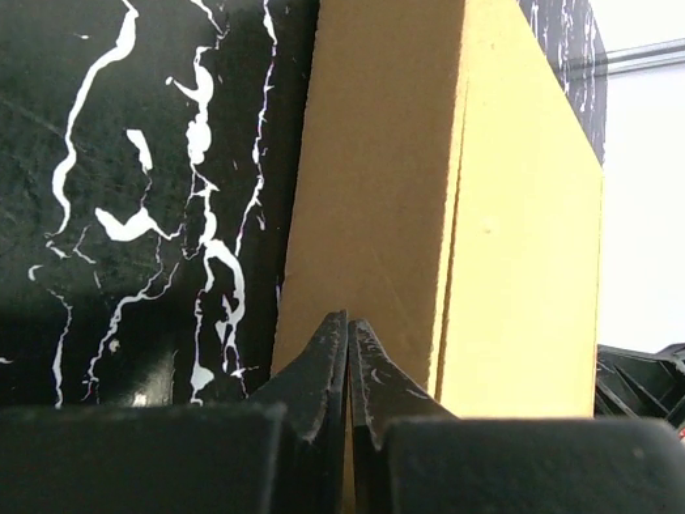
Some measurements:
Q1. What's the depth of the spot at pixel (345, 178) in this frame in metres? Number only.
A1. 0.166

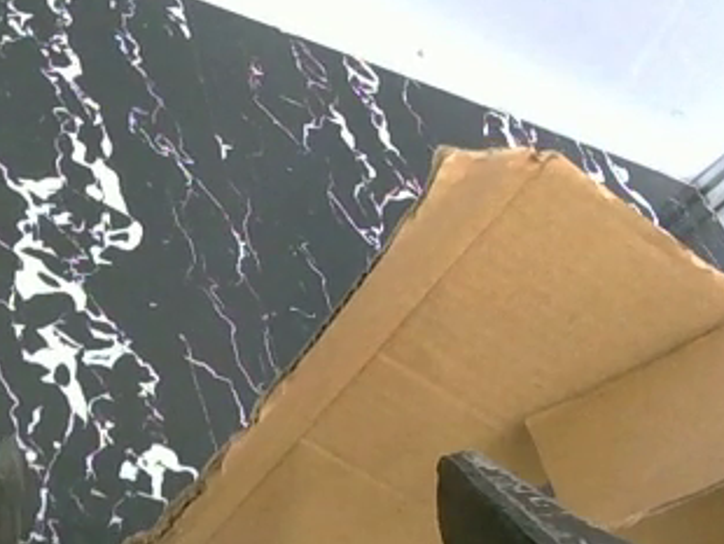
Q2. What's the depth of the spot at pixel (624, 220) in this frame in metres? Number only.
A2. 0.193

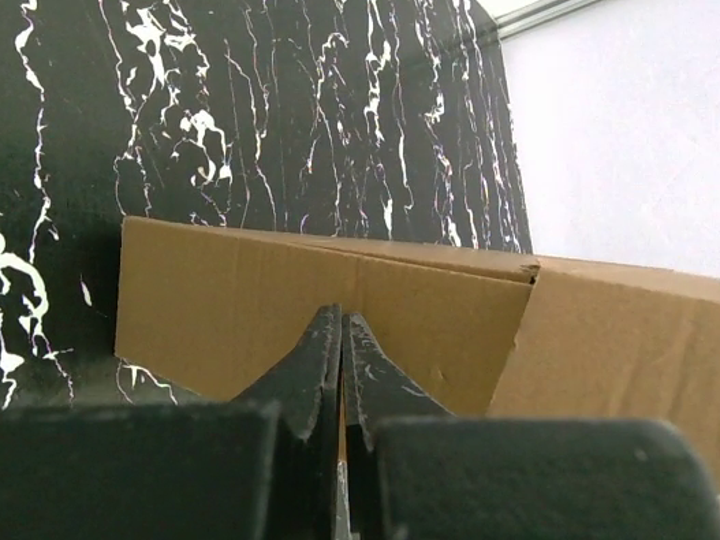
Q3. What's the depth of the spot at pixel (66, 160) in this frame in metres? Number only.
A3. 0.225

